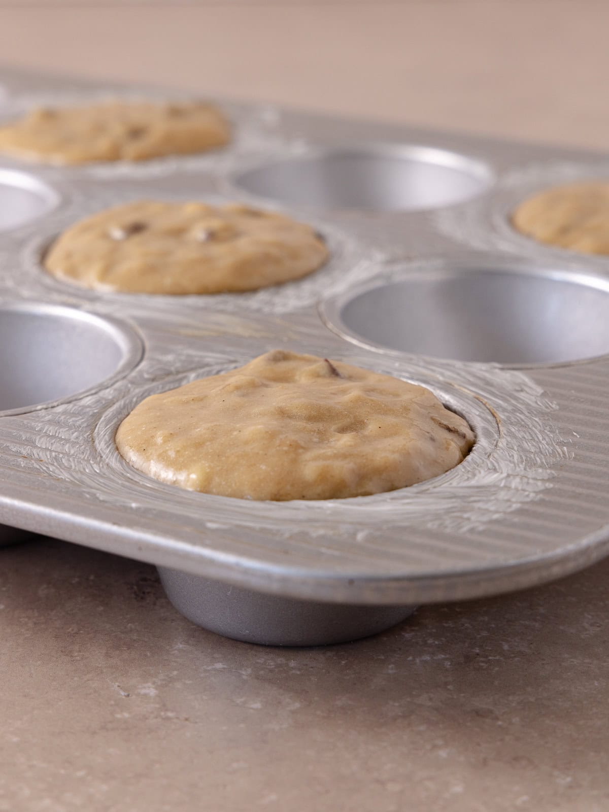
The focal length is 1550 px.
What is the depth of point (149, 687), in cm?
25.8
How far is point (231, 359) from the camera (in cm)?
29.6
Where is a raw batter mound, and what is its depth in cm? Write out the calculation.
Pixel: (294, 433)
Endpoints: (116, 433), (472, 433)
Apparent size = 472 - 116 = 356 px
Real size ≈ 6.0 cm
Distance = focal length * real size / apparent size = 1550 * 6.0 / 356 = 26.1 cm
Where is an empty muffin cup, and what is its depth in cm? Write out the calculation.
Pixel: (370, 179)
Endpoints: (236, 182), (489, 177)
Apparent size = sqrt((489 - 236)^2 + (182 - 177)^2) = 253 px
Real size ≈ 7.4 cm
Distance = focal length * real size / apparent size = 1550 * 7.4 / 253 = 45.3 cm
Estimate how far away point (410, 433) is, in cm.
25.9
